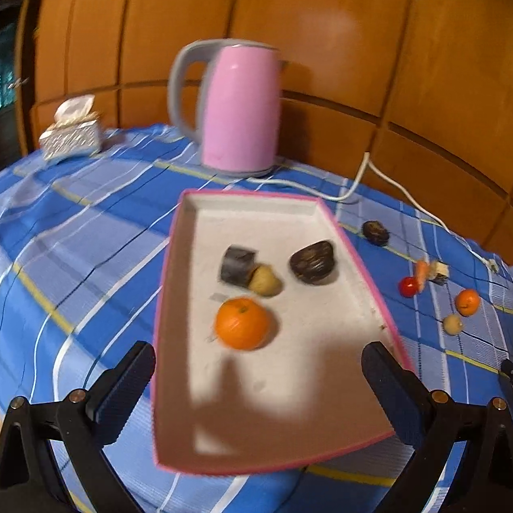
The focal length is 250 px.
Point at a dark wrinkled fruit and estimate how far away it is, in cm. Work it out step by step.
Location: (312, 263)
Opposite edges: (294, 273), (333, 254)
Size in the image = √((333 - 294)² + (273 - 254)²) = 43 px
Actual size ≈ 4.3 cm
Distance from the camera = focal length × actual size / size in the image = 250 × 4.3 / 43 = 25.0 cm
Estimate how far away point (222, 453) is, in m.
0.13
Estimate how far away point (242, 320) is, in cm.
17.0
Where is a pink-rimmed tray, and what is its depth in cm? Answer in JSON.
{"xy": [292, 402], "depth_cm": 16.2}
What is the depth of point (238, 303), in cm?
17.6
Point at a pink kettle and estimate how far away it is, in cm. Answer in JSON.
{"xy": [238, 103], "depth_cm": 32.0}
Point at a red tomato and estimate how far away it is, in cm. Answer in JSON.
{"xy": [408, 287], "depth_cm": 26.4}
